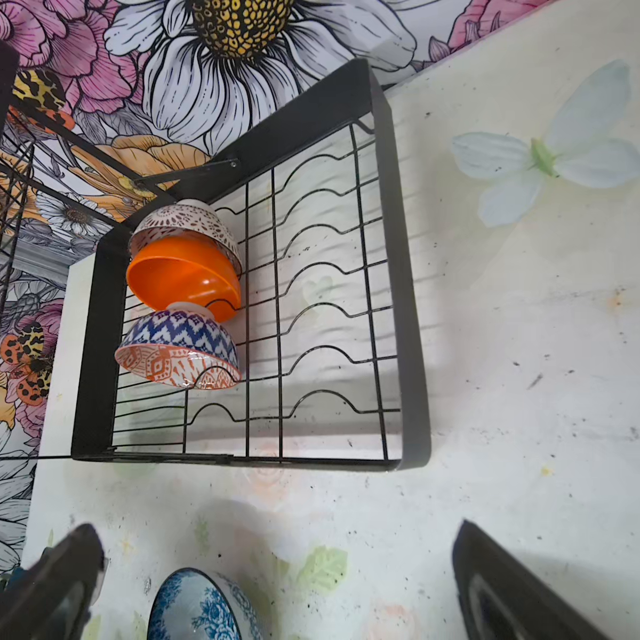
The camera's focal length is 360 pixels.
Input: With x growing to the right, is centre_x minus the glossy orange bowl at x=176, y=276's x less than zero?
Output: no
Input: If the glossy orange bowl at x=176, y=276 is the target, which direction of camera turn would worsen the aim, left or right?
Output: right
